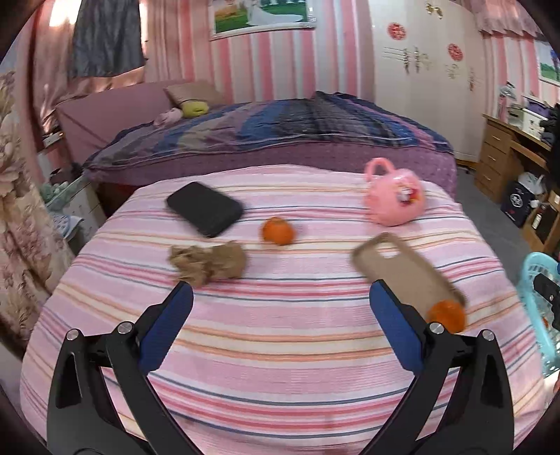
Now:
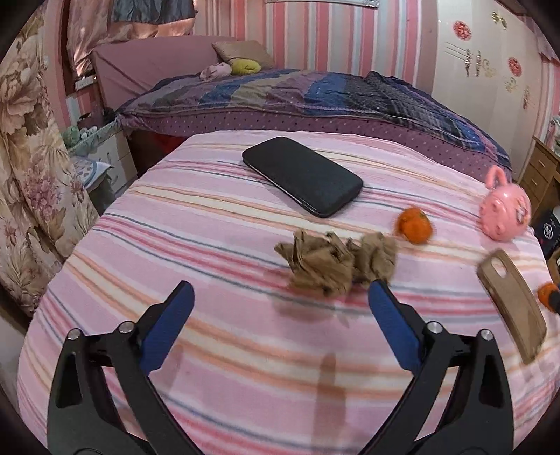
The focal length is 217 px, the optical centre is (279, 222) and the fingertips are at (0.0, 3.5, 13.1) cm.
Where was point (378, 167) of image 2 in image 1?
[265, 190]
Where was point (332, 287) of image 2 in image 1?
[191, 278]
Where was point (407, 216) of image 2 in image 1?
[267, 224]
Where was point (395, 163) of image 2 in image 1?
[282, 183]
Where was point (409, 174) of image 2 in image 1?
[294, 189]
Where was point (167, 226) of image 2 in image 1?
[116, 257]
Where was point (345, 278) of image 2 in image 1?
[199, 272]
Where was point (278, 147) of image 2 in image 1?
[188, 191]
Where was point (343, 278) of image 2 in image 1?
[197, 272]
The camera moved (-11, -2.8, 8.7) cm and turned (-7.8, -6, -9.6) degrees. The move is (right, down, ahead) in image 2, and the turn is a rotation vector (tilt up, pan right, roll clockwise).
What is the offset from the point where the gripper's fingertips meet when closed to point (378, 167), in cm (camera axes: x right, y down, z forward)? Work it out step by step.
Same point in image 1: (265, 190)
Lens distortion: too large to triangulate
Depth by eye ≈ 27.4 cm
Right of the camera ≈ 13.8 cm
Down from the camera ≈ -7.7 cm
From the fingertips = (right, down, depth) − fingertips = (13.8, -7.7, 27.4) − (0.0, 3.5, 13.1) = (13.8, -11.2, 14.3) cm
Between the fingers? no
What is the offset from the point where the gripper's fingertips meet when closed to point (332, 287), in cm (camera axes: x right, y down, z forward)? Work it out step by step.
Same point in image 1: (191, 278)
Lens distortion: too large to triangulate
Depth by eye ≈ 13.6 cm
Right of the camera ≈ 3.5 cm
Down from the camera ≈ 4.3 cm
From the fingertips = (right, down, depth) − fingertips = (3.5, 4.3, 13.6) − (0.0, 3.5, 13.1) = (3.5, 0.8, 0.5) cm
Between the fingers? maybe
